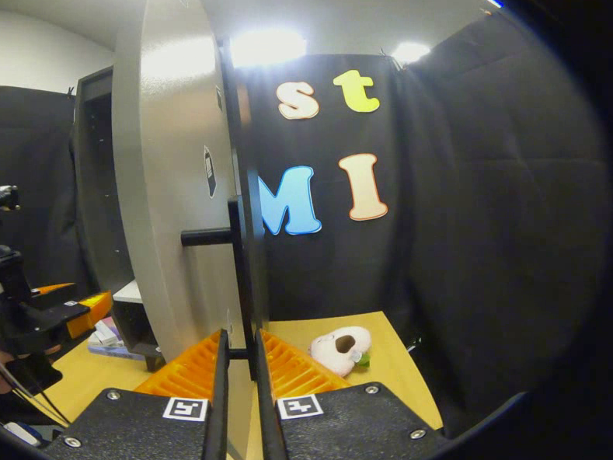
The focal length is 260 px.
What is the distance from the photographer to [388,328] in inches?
30.20

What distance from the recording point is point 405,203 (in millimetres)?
975

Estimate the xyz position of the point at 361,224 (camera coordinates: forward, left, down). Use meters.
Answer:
(0.975, -0.223, -0.021)

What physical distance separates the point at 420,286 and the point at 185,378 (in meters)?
1.033

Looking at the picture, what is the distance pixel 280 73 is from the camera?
945mm

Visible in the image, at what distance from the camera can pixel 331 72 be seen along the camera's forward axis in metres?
0.964

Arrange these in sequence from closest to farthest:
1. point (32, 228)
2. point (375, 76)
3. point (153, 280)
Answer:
point (153, 280), point (32, 228), point (375, 76)

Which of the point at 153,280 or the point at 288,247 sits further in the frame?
the point at 288,247

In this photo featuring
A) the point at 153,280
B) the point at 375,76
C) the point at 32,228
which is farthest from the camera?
the point at 375,76

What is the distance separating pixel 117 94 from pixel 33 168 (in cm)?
116.1

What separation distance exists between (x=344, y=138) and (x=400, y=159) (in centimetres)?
26.0

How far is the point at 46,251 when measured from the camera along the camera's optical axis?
60.6 cm

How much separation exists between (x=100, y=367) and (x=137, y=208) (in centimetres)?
81.2

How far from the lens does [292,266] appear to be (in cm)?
95.9

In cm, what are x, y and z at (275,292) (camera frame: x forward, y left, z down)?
(96.0, 11.5, 28.5)

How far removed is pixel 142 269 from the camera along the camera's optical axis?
3.63 inches

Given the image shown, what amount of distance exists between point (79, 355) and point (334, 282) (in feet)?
3.325

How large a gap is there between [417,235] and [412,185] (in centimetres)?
23.1

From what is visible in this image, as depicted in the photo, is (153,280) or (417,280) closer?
(153,280)

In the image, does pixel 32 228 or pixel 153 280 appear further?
pixel 32 228

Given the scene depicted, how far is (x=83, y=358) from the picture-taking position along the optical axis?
45.1cm

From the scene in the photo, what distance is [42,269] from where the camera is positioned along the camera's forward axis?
573mm

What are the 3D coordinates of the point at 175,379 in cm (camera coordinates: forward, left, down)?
(7.8, 5.0, 7.6)
